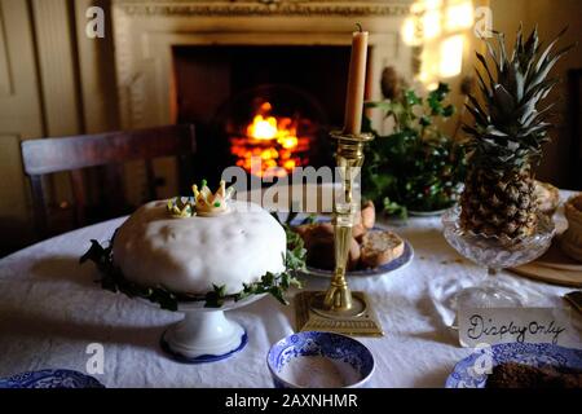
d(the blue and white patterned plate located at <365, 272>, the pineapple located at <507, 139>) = 0.282 m.
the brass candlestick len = 0.268 m.
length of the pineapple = 0.298 m.
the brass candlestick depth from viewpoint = 1.184 m.
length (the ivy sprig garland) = 0.250 m.
